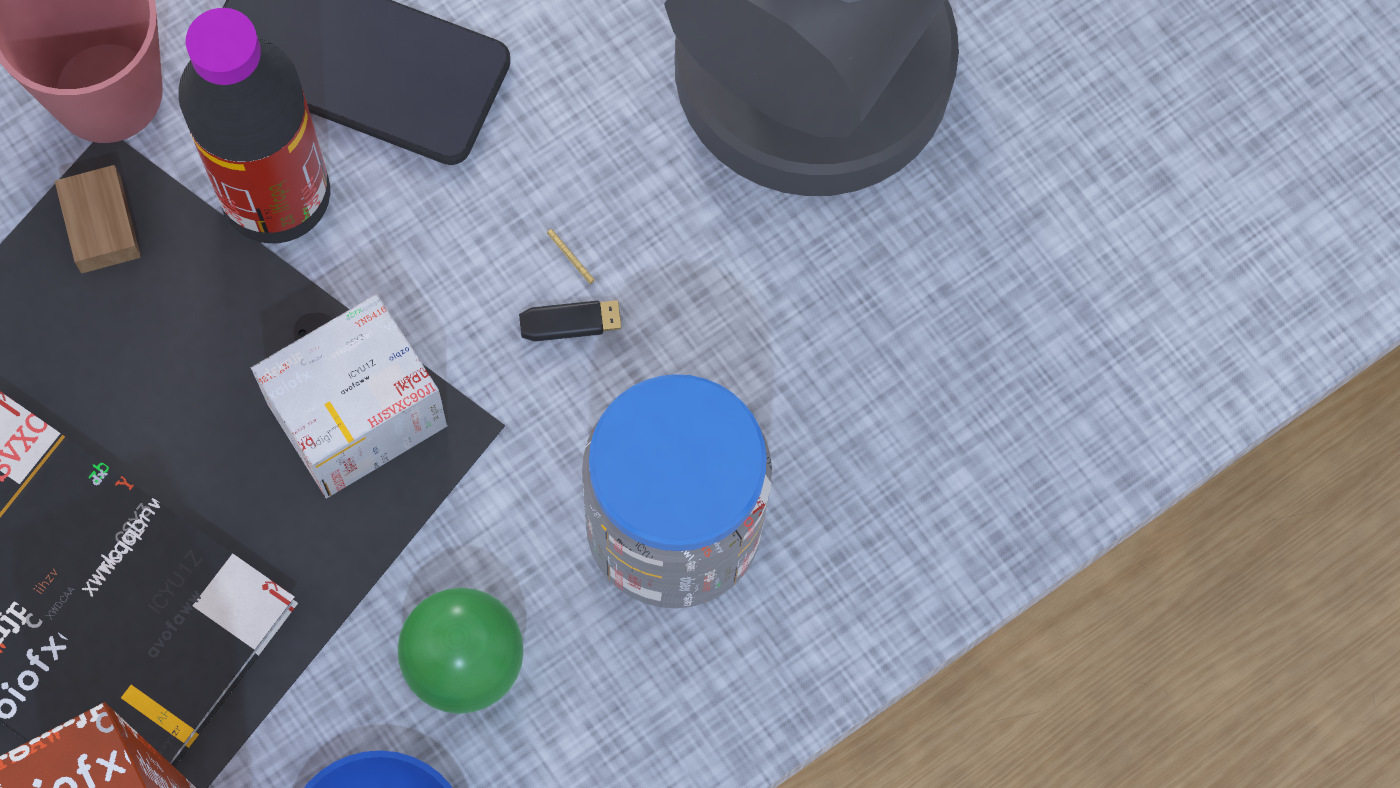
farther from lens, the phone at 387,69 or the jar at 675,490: the phone
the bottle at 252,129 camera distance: 1.12 m
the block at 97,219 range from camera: 1.22 m
